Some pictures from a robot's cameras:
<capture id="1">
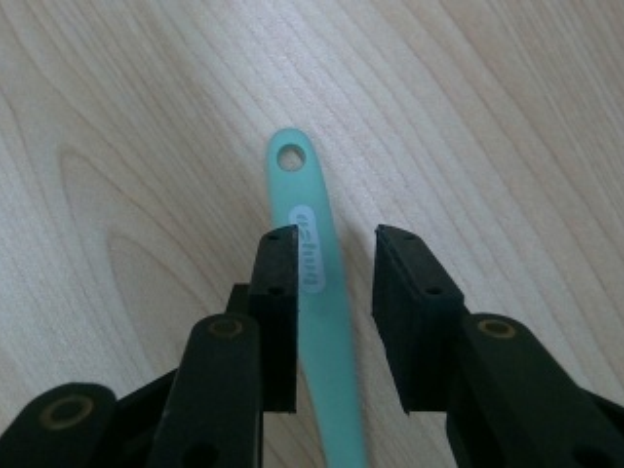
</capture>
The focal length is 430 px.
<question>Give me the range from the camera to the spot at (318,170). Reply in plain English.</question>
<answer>Maybe 12.3 cm.</answer>
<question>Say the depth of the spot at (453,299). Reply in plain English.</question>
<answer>The depth is 7.2 cm.</answer>
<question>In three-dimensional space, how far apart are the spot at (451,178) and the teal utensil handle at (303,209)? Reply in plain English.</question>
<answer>Approximately 4.6 cm.</answer>
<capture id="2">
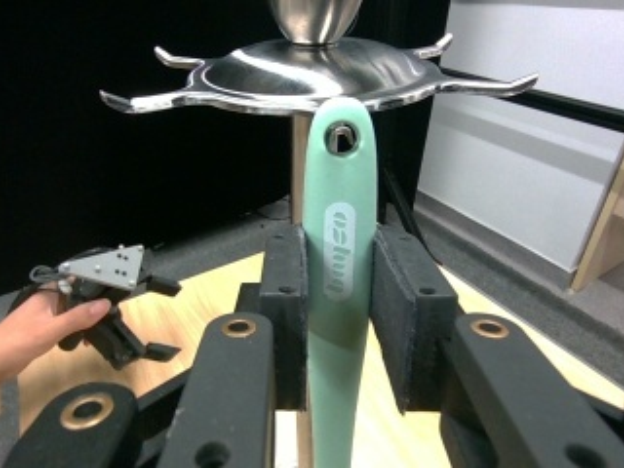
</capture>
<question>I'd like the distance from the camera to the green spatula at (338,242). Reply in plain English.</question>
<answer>The camera is 9.8 cm from the green spatula at (338,242).</answer>
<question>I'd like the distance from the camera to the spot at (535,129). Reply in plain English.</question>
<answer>Somewhere near 145.3 cm.</answer>
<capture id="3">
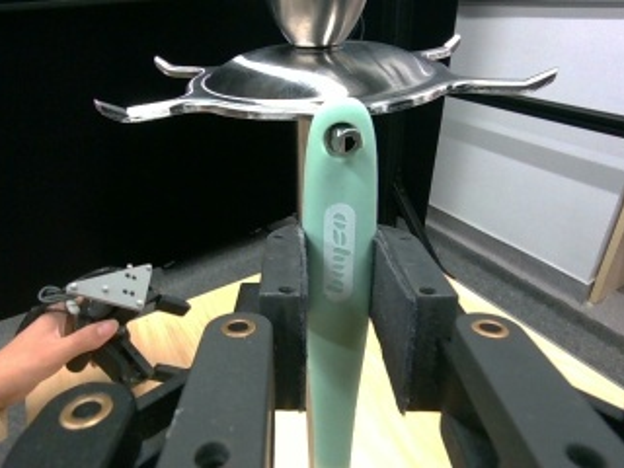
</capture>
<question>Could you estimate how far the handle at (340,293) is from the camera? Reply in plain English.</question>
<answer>10.5 cm, roughly.</answer>
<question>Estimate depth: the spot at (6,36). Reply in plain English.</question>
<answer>Roughly 107.7 cm from the viewpoint.</answer>
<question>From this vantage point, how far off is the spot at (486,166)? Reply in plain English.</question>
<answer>I'd say 165.1 cm.</answer>
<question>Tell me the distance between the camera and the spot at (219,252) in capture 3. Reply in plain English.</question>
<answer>Roughly 190.4 cm from the viewpoint.</answer>
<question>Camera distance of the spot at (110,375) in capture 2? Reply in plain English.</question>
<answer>It's 50.5 cm away.</answer>
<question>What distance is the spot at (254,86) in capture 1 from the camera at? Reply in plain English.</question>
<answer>The camera is 12.5 cm from the spot at (254,86) in capture 1.</answer>
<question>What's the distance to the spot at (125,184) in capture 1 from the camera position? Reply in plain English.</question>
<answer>It's roughly 12.4 cm from the lens.</answer>
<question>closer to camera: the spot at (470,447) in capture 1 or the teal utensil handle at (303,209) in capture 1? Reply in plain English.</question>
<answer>It's the spot at (470,447) in capture 1.</answer>
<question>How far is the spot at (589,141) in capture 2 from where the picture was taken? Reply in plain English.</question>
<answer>Estimated at 132.6 cm.</answer>
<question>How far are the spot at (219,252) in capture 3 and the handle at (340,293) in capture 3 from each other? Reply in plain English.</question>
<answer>About 185.0 cm.</answer>
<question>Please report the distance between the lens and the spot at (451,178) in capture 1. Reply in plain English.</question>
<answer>The depth is 12.8 cm.</answer>
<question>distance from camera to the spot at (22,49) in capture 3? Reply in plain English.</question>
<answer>Somewhere near 110.9 cm.</answer>
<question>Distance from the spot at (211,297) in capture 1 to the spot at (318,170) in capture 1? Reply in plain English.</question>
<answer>Estimated: 4.9 cm.</answer>
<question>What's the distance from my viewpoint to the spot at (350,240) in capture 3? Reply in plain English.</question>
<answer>About 9.8 cm.</answer>
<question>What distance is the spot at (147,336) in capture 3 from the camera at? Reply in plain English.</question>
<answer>Its depth is about 59.0 cm.</answer>
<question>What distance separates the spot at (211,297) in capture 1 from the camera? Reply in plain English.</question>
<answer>Close to 12.7 cm.</answer>
